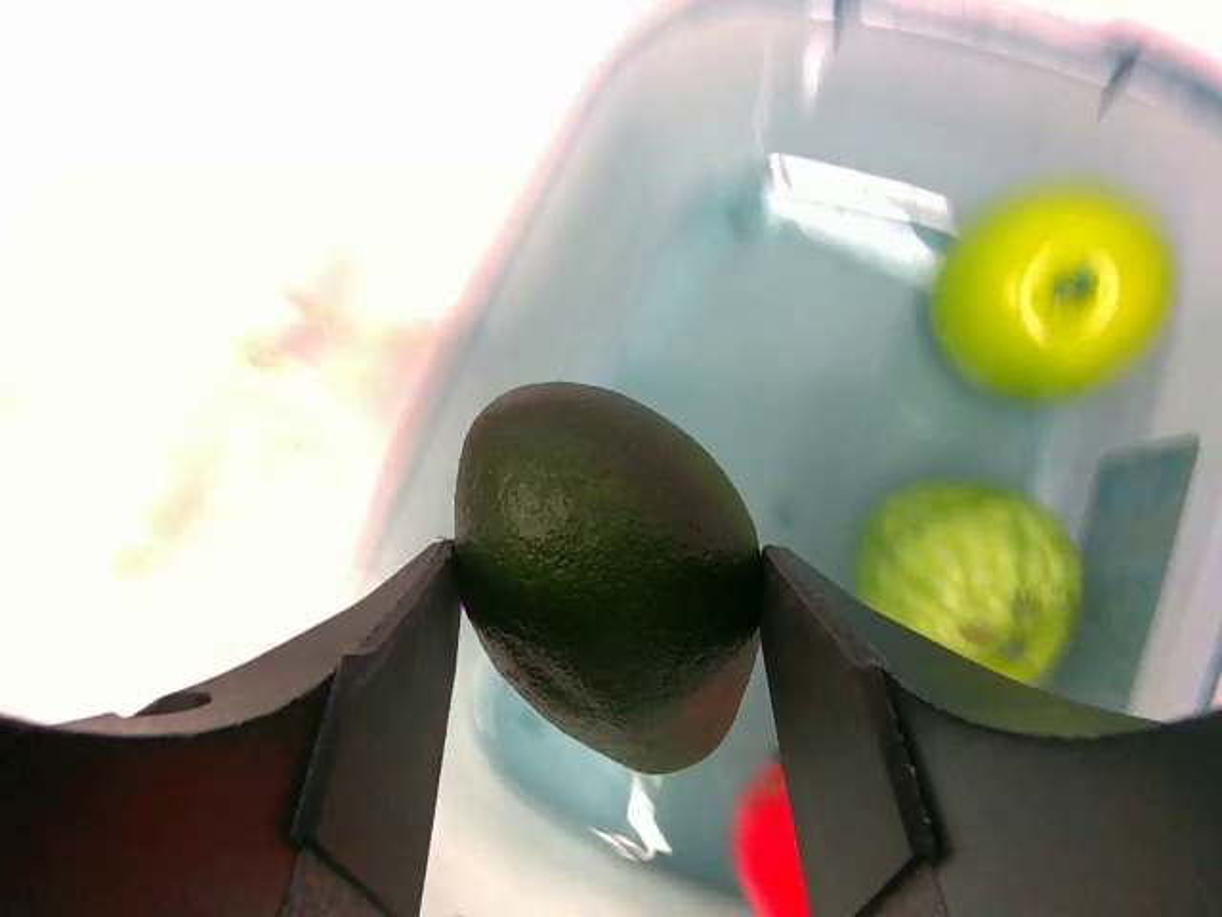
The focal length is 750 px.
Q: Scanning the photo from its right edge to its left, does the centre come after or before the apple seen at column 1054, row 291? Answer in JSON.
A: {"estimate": "after"}
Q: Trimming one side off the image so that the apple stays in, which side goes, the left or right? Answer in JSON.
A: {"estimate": "left"}
